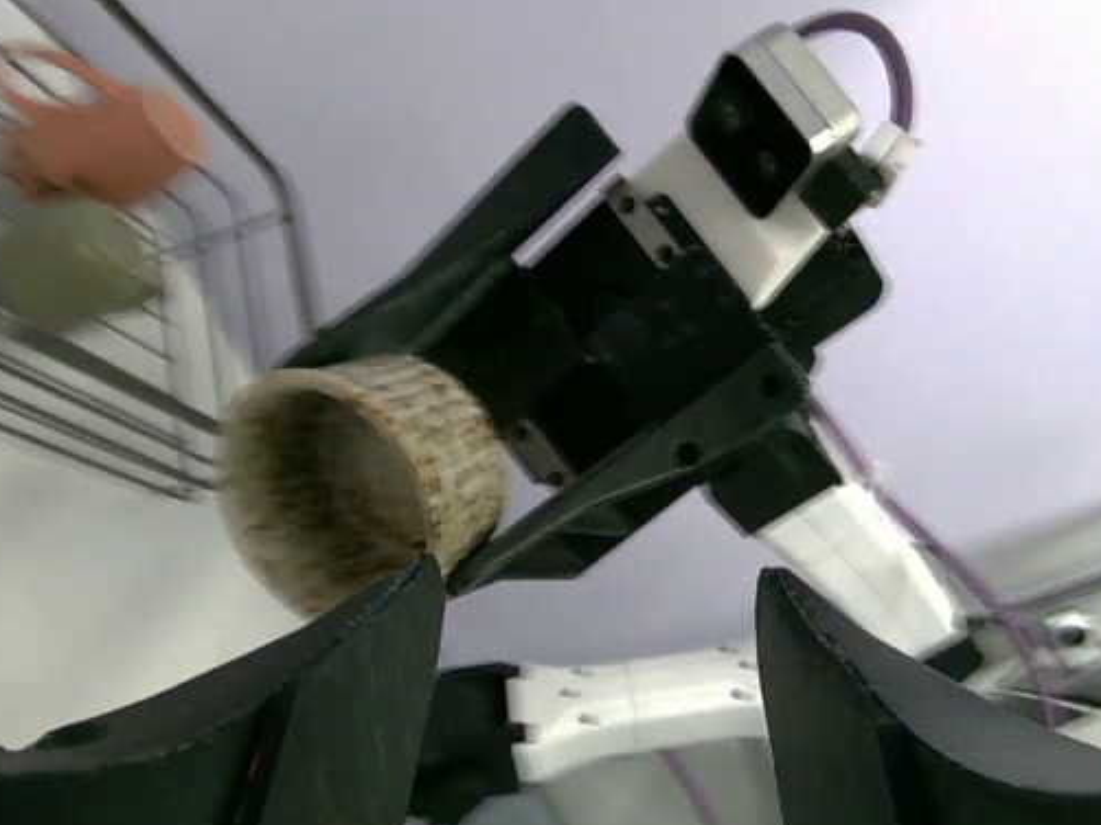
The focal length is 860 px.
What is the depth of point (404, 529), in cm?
24.5
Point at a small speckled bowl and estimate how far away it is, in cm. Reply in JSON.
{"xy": [358, 466], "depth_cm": 24.4}
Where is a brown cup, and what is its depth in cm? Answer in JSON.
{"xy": [115, 148], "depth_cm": 46.1}
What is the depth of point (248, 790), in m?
0.078
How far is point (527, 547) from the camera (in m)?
0.234
